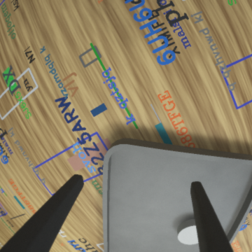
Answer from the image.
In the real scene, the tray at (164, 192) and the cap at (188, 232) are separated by 6.8 cm, point to point.
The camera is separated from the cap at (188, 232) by 20.6 cm.
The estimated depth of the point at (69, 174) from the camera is 22.5 cm.
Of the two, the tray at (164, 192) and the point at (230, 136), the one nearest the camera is the point at (230, 136).
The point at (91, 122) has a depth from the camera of 19.9 cm.
